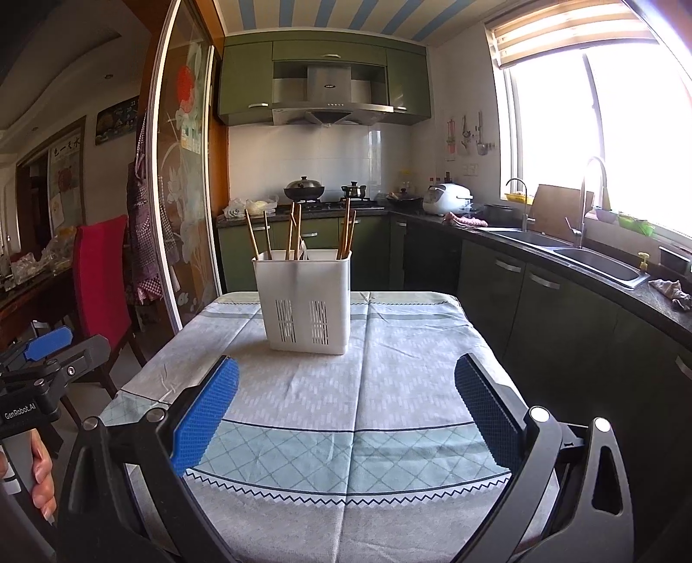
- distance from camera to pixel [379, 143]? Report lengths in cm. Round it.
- ~226 centimeters.
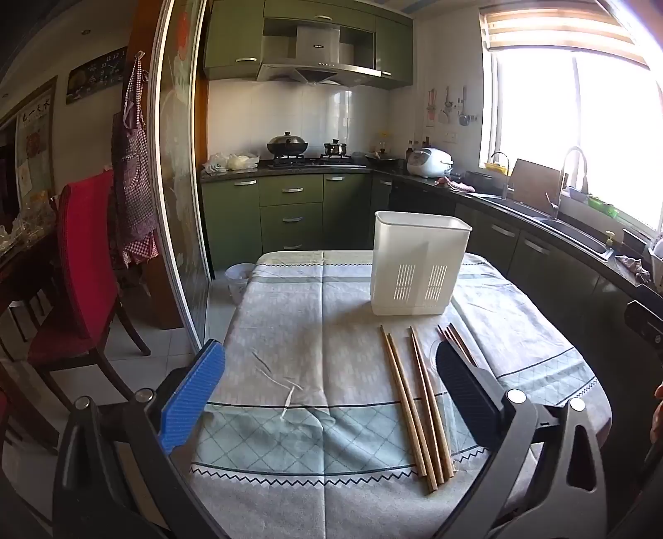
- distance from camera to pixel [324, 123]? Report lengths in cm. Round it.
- ~207 centimeters.
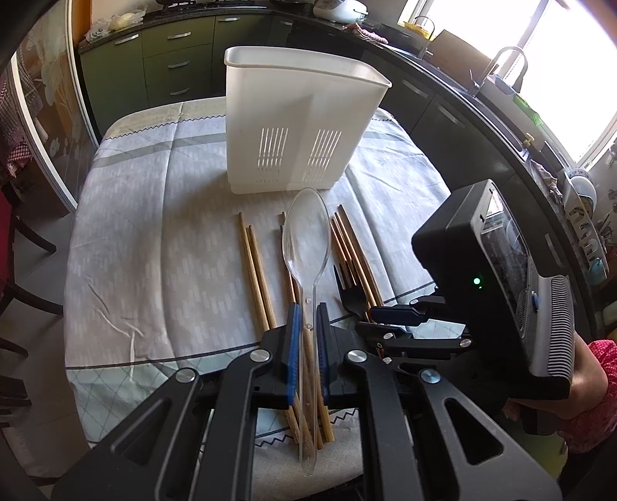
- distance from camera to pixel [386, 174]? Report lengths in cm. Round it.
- ~35 centimeters.
